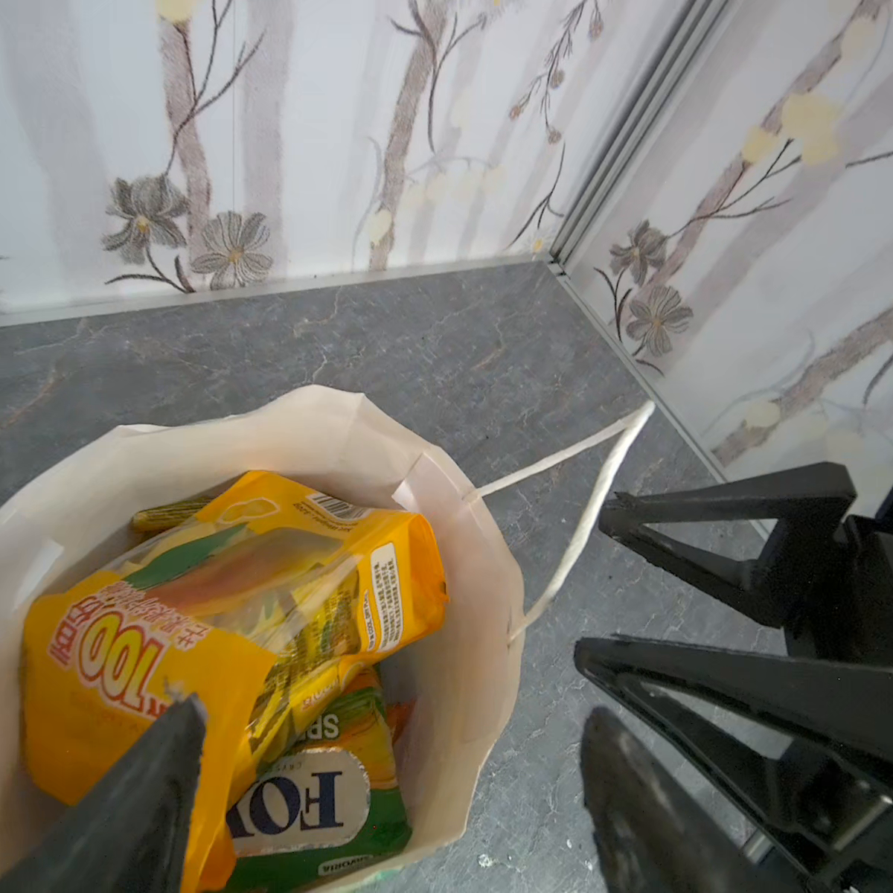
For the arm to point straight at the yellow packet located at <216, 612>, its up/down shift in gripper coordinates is 2.0 inches down.
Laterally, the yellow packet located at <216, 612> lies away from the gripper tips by 2.5 inches to the left.
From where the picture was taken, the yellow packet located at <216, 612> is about 7.4 inches away.
